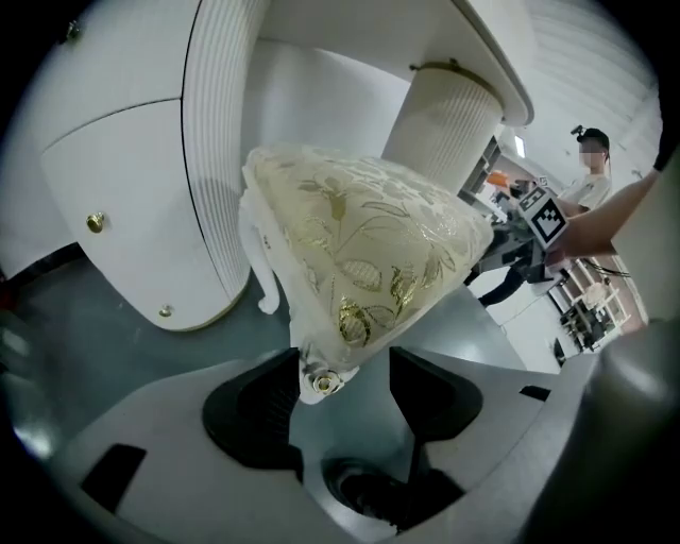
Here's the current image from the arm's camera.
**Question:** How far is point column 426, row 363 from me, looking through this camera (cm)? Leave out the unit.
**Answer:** 6.3

